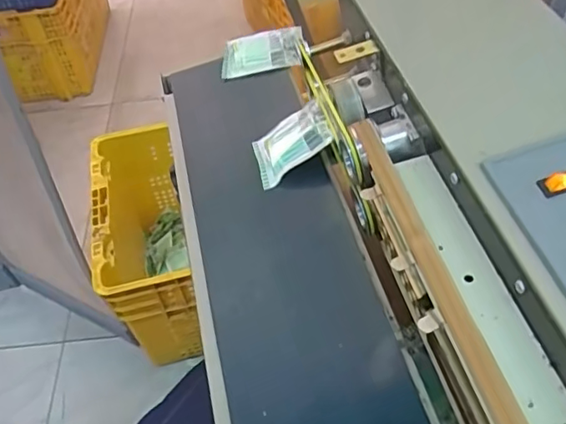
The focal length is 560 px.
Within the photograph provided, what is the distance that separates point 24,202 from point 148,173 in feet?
0.92

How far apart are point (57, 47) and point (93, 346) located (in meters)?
0.99

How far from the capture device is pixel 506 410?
291 mm

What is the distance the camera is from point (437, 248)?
362mm

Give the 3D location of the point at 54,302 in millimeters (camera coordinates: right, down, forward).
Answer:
(-510, 202, 1246)

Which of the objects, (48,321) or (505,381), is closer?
(505,381)

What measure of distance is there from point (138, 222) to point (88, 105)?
0.65m

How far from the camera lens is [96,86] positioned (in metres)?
1.85

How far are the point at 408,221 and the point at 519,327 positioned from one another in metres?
0.10

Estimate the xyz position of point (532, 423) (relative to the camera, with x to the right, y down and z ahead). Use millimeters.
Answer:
(129, 110, 289)

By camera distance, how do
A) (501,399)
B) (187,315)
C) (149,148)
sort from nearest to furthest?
(501,399)
(187,315)
(149,148)

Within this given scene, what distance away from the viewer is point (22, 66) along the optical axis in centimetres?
173.0

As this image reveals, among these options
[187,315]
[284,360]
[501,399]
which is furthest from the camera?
[187,315]

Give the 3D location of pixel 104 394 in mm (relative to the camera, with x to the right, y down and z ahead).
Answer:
(-381, 390, 1191)

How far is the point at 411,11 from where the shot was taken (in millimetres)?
603

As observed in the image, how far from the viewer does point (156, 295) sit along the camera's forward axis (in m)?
0.94

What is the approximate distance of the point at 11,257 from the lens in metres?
1.26

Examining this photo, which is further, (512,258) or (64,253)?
(64,253)

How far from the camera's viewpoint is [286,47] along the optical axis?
2.200 feet

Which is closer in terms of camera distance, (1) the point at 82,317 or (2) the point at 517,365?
(2) the point at 517,365

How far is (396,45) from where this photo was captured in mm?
632

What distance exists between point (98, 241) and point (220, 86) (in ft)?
1.44

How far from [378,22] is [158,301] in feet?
1.94
